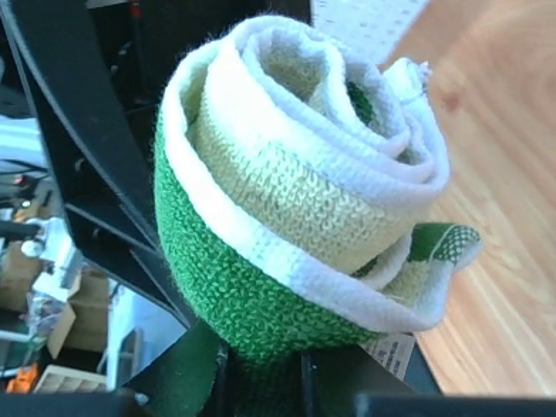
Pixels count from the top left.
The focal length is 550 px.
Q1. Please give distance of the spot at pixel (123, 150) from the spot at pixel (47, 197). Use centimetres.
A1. Roughly 128.9 cm.

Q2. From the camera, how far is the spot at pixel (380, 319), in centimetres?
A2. I'd say 9.2 cm.

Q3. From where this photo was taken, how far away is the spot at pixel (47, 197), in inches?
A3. Roughly 53.0 in.

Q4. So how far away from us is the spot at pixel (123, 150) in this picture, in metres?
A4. 0.167 m.

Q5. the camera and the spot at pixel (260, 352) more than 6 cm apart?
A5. yes

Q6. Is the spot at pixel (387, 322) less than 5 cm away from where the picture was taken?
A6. no

